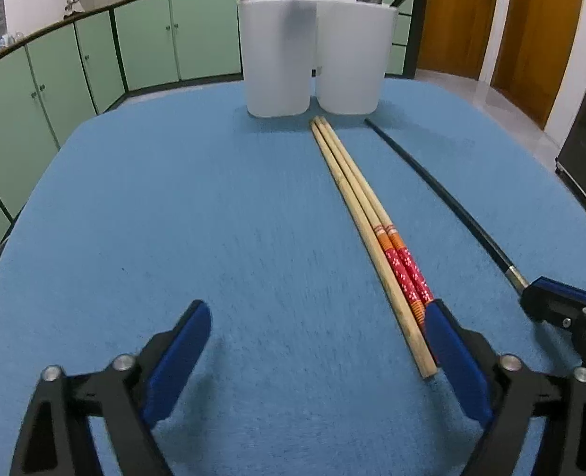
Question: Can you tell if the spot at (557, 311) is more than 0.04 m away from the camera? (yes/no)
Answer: yes

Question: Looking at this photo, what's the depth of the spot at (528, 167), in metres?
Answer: 0.23

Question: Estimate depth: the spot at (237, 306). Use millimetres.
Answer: 144

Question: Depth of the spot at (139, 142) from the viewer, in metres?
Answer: 0.26

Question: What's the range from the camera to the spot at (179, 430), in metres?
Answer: 0.10

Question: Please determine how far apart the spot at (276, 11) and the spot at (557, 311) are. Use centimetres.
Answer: 29

